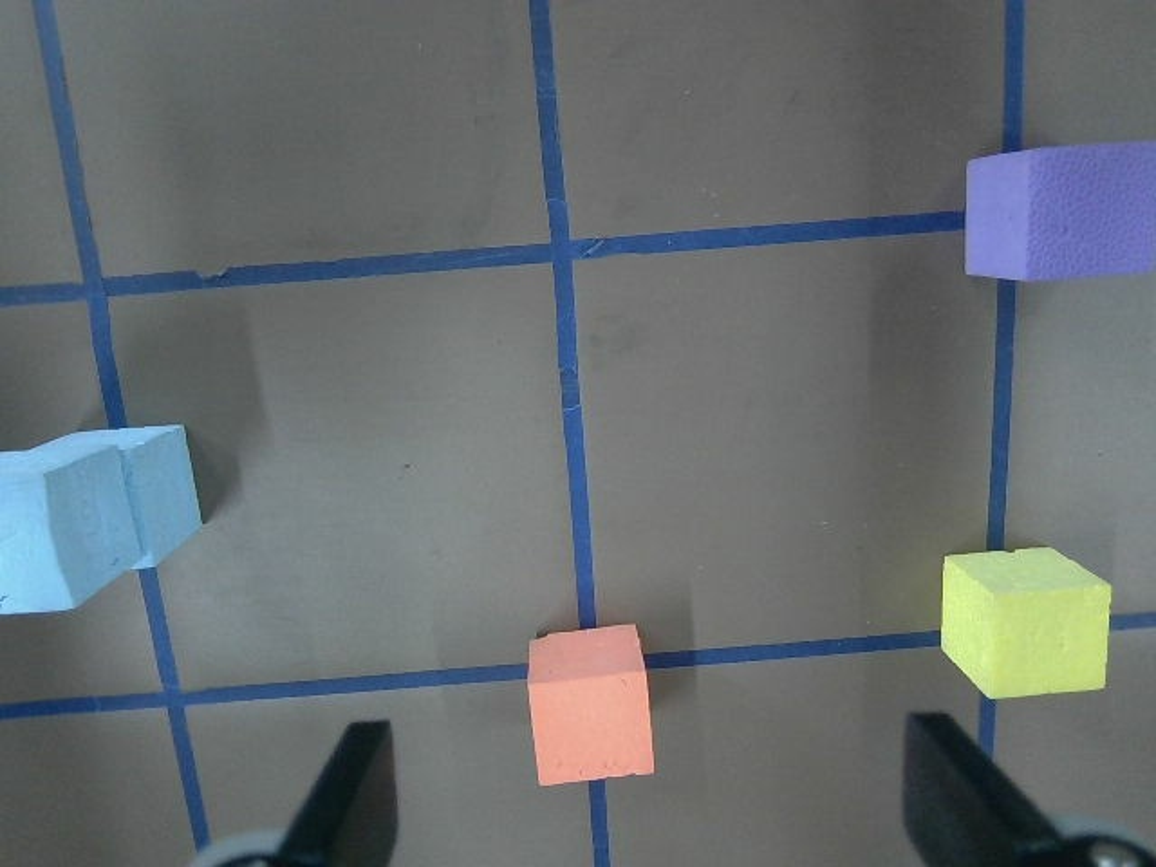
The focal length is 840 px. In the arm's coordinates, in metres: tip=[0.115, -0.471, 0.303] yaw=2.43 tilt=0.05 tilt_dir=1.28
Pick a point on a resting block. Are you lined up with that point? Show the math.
Resting block: at (1053, 212)
Spot straight below the gripper: (592, 450)
Gap right in the image ≈ 0.209 m
Gap up in the image ≈ 0.116 m
Image right, in the arm's axes = (cos(yaw), sin(yaw)) = (cos(2.43), sin(2.43)) = (-0.757, 0.653)
Image up, in the arm's axes = (-sin(yaw), cos(yaw)) = (-0.653, -0.757)
Move = gap right * image right + gap up * image up = 0.209 * (-0.757, 0.653) + 0.116 * (-0.653, -0.757) = (-0.234, 0.049) m
Target = tip + move = (0.115, -0.471) + (-0.234, 0.049) = (-0.119, -0.422) m
Length of the move = sqrt((-0.234)^2 + 0.049^2) = 0.239 m
Lined up (within 0.02 m)? 0.239 >= 0.02, so no
